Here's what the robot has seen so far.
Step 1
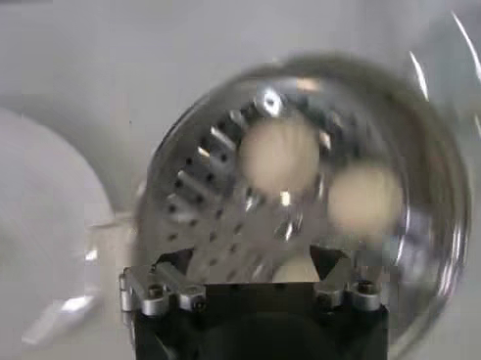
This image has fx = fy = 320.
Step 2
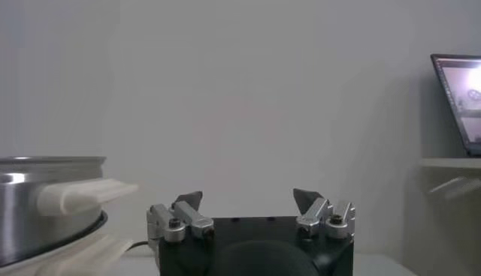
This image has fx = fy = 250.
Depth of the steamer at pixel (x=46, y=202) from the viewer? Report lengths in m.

0.184 meters

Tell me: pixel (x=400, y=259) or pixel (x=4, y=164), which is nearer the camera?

pixel (x=4, y=164)

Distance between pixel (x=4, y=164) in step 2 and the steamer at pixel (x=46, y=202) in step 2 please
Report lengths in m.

0.039 meters

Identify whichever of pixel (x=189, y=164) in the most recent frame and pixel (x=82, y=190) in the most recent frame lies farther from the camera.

pixel (x=189, y=164) in the most recent frame

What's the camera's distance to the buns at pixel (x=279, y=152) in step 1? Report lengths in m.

0.288 meters

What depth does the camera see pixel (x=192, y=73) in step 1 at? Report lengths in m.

0.431 meters

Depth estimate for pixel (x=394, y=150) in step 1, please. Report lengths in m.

0.326 meters

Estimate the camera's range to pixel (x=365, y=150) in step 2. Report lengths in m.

0.619 meters

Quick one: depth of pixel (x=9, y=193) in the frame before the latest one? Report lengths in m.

0.411 meters

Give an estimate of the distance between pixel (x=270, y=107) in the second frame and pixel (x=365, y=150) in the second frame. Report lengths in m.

0.262 meters

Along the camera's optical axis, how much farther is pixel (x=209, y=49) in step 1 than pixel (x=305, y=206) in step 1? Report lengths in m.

0.097 meters

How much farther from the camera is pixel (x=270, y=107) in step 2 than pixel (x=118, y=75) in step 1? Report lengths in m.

0.187 meters

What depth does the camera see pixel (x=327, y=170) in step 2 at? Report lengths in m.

0.606 meters

